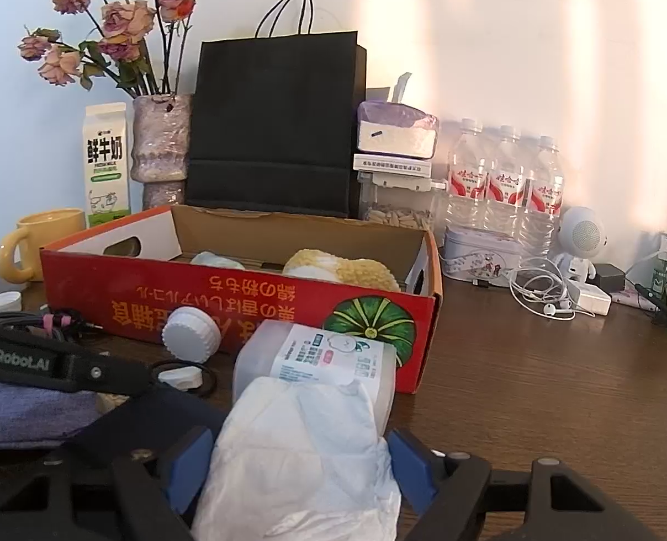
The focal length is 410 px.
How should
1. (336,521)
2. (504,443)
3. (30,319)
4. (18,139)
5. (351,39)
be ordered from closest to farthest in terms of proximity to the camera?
(336,521), (504,443), (30,319), (351,39), (18,139)

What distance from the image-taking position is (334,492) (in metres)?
0.123

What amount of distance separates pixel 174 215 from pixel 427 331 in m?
0.389

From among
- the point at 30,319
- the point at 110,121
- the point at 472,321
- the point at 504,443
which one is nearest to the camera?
the point at 504,443

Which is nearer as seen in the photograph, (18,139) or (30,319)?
(30,319)

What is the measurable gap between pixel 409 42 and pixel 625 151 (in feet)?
1.323

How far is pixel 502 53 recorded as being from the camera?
56.7 cm

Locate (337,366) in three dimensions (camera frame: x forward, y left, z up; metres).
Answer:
(0.211, -0.002, -0.050)

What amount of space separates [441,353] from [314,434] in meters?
0.210

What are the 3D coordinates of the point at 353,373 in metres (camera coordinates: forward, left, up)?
(0.207, -0.011, -0.053)

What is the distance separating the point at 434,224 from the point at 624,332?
303 millimetres

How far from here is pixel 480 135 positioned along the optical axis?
23.42 inches

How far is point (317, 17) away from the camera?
24.13 inches

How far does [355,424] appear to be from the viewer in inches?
5.96

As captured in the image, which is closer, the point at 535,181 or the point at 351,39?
the point at 351,39

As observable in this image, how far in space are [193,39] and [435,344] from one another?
27.14 inches

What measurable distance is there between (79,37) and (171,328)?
0.863 meters

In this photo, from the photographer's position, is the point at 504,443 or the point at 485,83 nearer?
the point at 504,443

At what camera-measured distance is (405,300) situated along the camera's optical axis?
0.248 metres

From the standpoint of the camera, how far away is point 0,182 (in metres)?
0.854

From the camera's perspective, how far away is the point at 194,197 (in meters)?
0.628

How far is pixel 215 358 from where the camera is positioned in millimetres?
285

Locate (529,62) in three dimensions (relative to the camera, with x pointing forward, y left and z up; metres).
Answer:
(0.559, -0.322, 0.355)
